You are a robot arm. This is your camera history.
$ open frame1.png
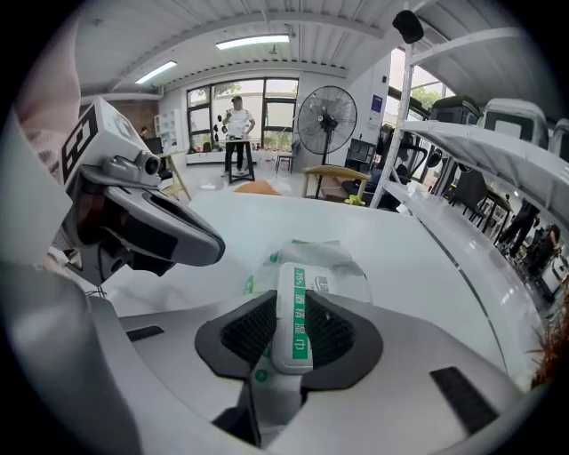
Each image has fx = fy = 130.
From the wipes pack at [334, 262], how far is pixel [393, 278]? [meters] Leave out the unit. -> 0.122
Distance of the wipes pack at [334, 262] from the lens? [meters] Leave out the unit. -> 0.141
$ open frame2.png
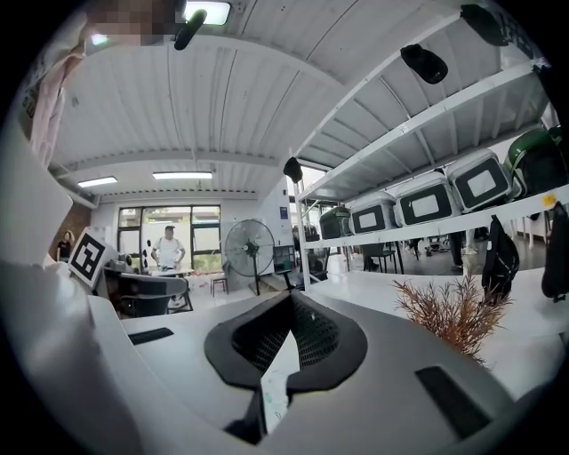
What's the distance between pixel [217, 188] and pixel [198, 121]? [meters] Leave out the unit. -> 2.324
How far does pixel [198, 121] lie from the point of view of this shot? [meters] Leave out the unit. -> 1.433
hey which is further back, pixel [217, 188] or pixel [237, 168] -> pixel [217, 188]
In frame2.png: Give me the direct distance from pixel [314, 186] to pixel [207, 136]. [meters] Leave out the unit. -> 2.111
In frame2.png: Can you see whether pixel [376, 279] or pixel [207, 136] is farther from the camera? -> pixel [207, 136]
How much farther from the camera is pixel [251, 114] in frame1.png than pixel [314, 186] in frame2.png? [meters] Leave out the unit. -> 2.093
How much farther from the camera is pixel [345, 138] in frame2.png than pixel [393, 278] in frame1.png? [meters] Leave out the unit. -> 0.821
